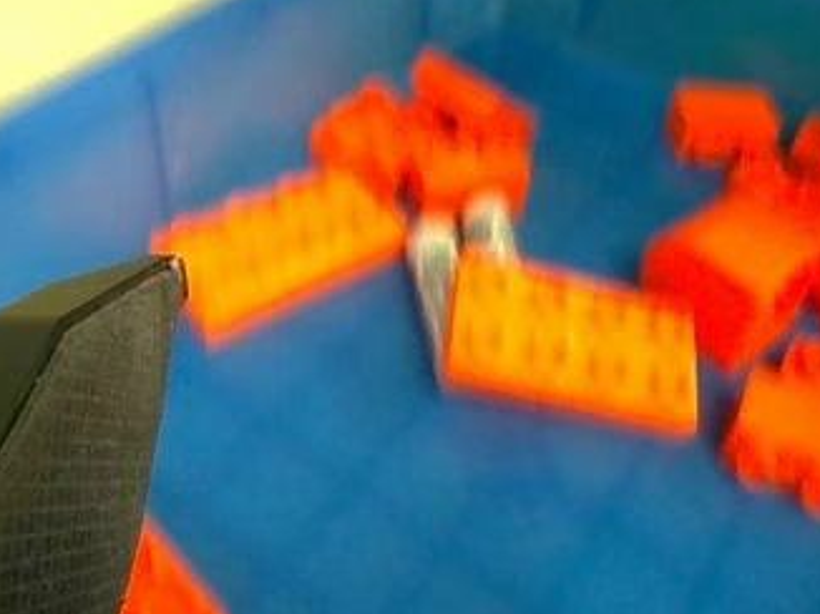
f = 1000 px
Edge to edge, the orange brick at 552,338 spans 3.2cm.
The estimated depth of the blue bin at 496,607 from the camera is 19.8cm.
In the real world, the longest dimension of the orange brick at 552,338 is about 5.9cm.
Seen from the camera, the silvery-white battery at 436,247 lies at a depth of 25.3cm.
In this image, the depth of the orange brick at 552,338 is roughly 22.6cm.
